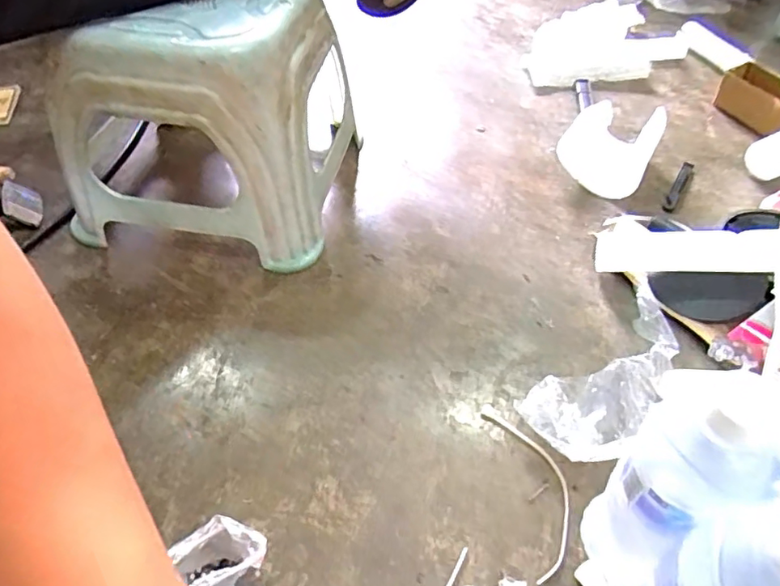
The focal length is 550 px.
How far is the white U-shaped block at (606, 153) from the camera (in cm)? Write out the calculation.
Edge pixels: (660, 106), (615, 200)
Actual size ≈ 12.7 cm
Size in the image = √((660 − 615)² + (200 − 106)²) = 104 px
Depth = focal length × actual size ÷ size in the image = 550 × 12.7 ÷ 104 = 67.2 cm
